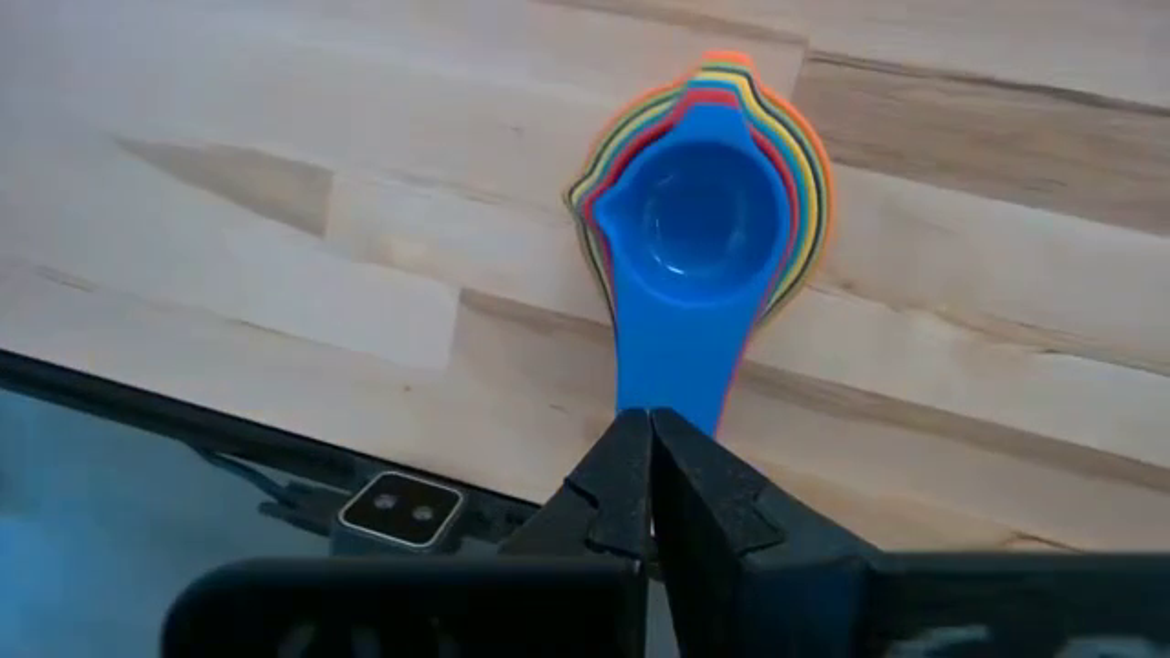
how wide would u say the measuring cups is
I need it in mm.
Answer: ~79 mm
Could you estimate how far the blue handle is from the camera, in mm?
Answer: ~194 mm
Estimate the camera's range to the measuring cups. I need it in mm.
Answer: ~188 mm
